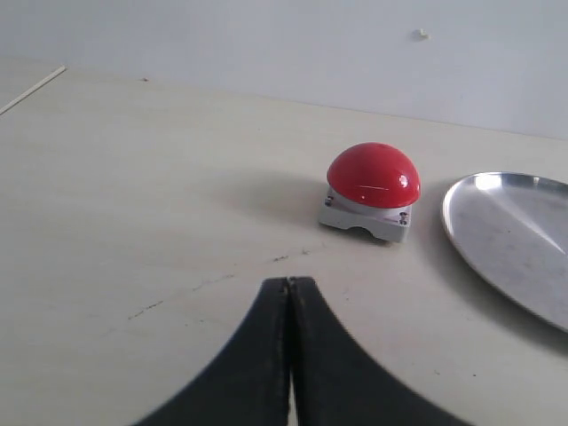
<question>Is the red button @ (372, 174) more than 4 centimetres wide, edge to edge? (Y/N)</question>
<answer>Y</answer>
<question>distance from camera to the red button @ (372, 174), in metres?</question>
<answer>That's 0.410 metres.</answer>
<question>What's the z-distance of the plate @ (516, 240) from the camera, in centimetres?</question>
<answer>Roughly 45.6 centimetres from the viewpoint.</answer>
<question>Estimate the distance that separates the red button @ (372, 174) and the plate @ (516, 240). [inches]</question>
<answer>Best guess: 6.9 inches.</answer>
